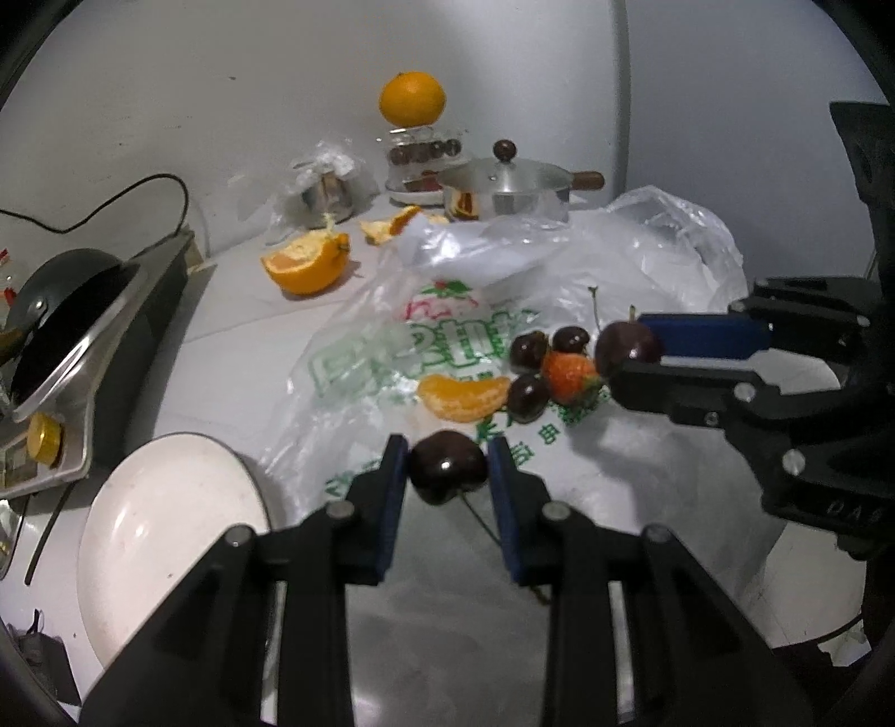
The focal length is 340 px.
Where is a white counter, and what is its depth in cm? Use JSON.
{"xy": [241, 358], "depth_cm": 27.1}
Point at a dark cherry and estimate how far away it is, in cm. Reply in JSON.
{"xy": [448, 467], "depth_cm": 10.9}
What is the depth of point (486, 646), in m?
0.111
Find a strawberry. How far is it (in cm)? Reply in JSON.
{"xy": [571, 375], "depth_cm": 18.8}
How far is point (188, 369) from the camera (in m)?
0.270
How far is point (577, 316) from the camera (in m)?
0.232
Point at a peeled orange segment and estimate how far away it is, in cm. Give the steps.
Location: (465, 397)
Edge pixels: (417, 398), (506, 400)
Span in the image = sqrt((506 - 417)**2 + (400 - 398)**2) = 89 px
Physical span ~ 5.4 cm
Distance from the camera = focal length * physical span / span in the image = 340 * 5.4 / 89 = 20.6 cm
